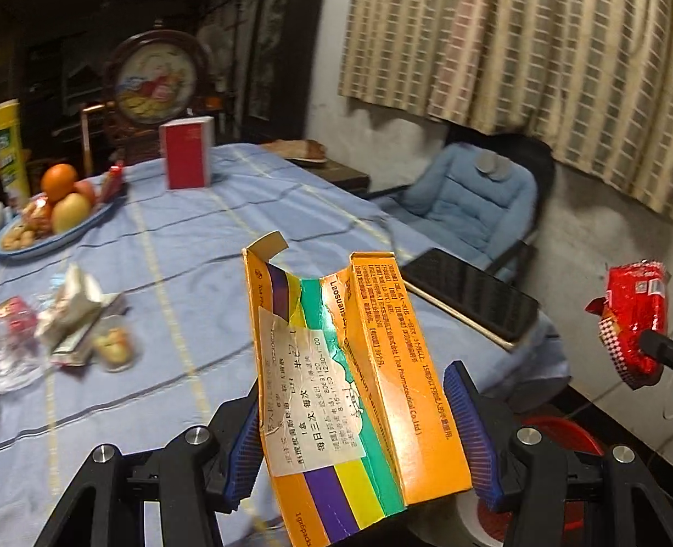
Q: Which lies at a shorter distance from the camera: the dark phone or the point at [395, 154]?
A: The dark phone, it seems.
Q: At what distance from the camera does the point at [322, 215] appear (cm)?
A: The point at [322, 215] sits about 55.1 centimetres away.
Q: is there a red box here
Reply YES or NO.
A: YES
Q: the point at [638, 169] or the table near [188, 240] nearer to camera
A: The table near [188, 240] is closer to the camera.
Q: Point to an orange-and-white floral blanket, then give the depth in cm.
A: I can't find the orange-and-white floral blanket in this picture.
